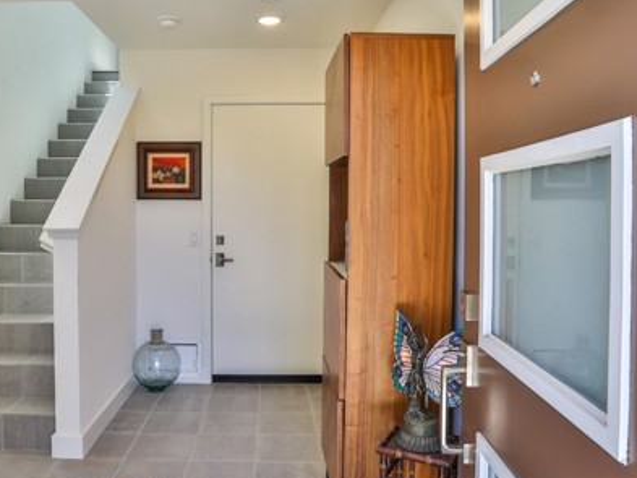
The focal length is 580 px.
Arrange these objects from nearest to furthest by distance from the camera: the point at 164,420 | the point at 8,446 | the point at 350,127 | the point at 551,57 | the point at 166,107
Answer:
the point at 551,57 < the point at 350,127 < the point at 8,446 < the point at 164,420 < the point at 166,107

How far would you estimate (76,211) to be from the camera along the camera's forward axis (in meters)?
2.83

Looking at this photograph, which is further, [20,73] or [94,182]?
[20,73]

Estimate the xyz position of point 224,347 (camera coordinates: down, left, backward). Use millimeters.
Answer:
(794, 691, -4185)

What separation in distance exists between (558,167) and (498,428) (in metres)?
0.46

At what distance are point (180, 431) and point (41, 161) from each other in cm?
279

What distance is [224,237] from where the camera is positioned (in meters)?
4.14

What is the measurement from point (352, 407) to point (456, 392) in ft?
2.61

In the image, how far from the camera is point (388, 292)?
209cm

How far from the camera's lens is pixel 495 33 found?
42.6 inches

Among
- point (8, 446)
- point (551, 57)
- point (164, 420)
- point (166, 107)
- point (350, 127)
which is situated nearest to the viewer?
point (551, 57)

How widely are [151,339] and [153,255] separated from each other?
61 cm

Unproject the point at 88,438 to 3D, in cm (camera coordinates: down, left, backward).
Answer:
(105, 121, -294)

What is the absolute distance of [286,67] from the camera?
4.13 metres

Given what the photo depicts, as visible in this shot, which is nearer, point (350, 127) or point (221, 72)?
point (350, 127)

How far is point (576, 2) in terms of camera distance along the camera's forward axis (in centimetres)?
78

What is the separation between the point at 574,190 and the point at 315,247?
3389mm

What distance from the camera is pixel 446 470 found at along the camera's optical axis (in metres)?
1.87

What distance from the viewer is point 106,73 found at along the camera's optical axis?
20.5ft

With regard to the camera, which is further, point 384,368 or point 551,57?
point 384,368

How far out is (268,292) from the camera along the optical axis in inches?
165

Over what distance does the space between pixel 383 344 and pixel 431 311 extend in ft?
0.67

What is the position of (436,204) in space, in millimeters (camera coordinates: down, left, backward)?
(-118, -404, -2079)
